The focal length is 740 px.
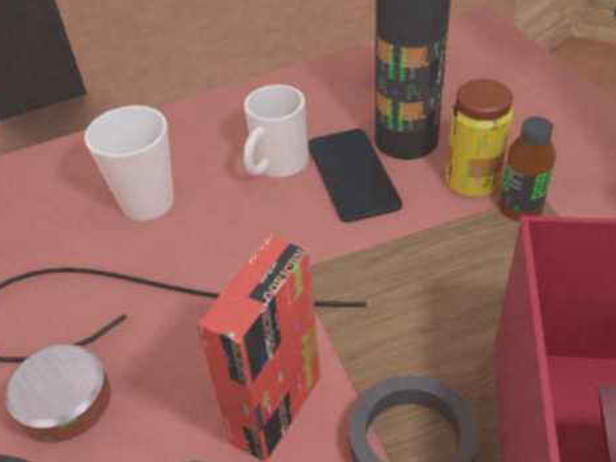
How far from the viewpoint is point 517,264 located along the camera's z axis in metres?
0.551

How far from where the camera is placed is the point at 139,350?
69.2cm

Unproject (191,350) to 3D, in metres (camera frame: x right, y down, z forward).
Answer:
(-0.110, 0.113, 0.688)

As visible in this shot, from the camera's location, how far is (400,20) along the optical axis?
0.741m

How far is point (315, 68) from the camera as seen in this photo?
39.78 inches

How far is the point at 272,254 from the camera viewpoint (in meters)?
0.536

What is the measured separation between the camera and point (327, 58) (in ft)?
3.361

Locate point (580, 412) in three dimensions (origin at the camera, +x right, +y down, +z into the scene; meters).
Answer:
(0.229, 0.152, 0.611)

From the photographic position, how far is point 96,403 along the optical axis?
62.3cm

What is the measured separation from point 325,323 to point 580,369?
0.762 ft

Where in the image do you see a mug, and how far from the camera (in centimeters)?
[277,135], 81.4 centimeters

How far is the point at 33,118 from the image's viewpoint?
8.144 feet
